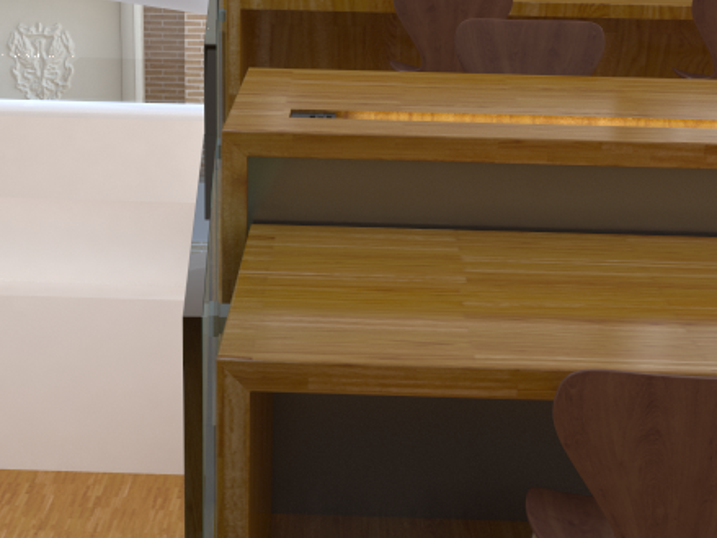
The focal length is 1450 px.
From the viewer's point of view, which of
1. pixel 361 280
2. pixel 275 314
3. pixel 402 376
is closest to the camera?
pixel 402 376

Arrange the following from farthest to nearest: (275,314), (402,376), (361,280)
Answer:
(361,280)
(275,314)
(402,376)

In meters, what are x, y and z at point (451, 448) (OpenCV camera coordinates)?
(0.19, 0.36, 2.91)

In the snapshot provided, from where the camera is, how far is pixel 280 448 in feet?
9.55

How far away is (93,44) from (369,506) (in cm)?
1040

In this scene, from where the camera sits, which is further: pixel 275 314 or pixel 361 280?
pixel 361 280

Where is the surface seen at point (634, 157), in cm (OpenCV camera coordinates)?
(52, -21, 279)

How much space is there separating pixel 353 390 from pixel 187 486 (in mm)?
379

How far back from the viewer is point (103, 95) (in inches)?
508

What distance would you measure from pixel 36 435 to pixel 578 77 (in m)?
10.9

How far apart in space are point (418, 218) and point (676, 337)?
0.72 metres

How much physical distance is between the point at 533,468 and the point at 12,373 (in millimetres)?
11087

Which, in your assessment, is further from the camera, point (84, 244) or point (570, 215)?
point (84, 244)

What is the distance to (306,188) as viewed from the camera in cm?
281

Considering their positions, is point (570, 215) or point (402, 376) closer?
point (402, 376)

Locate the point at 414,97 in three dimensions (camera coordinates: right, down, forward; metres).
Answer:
(0.12, -0.37, 3.17)

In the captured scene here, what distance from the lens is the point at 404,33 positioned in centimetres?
550

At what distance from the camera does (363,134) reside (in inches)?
109

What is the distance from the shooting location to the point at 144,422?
13547mm

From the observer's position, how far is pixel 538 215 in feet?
9.29

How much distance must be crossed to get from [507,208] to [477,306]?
51 cm

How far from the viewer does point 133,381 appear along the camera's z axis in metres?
13.4

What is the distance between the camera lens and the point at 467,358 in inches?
83.5
